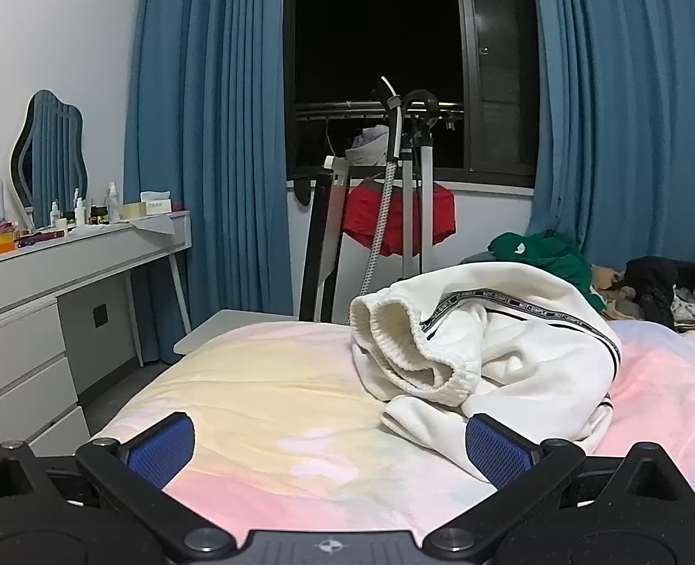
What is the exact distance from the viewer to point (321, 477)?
1.124 feet

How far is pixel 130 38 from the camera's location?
1873mm

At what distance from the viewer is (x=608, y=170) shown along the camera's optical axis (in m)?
1.662

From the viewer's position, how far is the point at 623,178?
5.428ft

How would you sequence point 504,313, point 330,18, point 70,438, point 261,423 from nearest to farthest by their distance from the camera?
point 261,423 < point 504,313 < point 70,438 < point 330,18

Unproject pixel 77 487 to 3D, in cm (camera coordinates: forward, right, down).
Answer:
(7.6, -6.4, 4.7)

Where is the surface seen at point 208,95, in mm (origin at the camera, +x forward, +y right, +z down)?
(1875, -675, -939)

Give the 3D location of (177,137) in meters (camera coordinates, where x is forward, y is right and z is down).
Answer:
(1.965, -0.863, -0.762)

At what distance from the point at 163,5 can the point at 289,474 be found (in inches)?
97.43

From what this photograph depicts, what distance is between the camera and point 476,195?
1.859m

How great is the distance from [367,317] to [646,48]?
2139mm

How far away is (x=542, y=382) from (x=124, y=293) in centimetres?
212.6

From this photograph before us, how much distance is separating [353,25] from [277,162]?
0.907 m

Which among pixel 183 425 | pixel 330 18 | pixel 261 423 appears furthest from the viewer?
pixel 330 18

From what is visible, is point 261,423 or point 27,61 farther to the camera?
point 27,61

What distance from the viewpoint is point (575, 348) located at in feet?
1.357

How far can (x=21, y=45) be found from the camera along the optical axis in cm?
115.8

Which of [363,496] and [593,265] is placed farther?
[593,265]

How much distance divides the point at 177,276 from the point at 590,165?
2.011 m

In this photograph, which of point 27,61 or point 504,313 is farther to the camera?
point 27,61

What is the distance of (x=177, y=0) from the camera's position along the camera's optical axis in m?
1.822

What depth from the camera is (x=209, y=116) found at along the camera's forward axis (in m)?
1.897

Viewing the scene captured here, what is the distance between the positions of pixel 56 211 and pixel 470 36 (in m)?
2.092
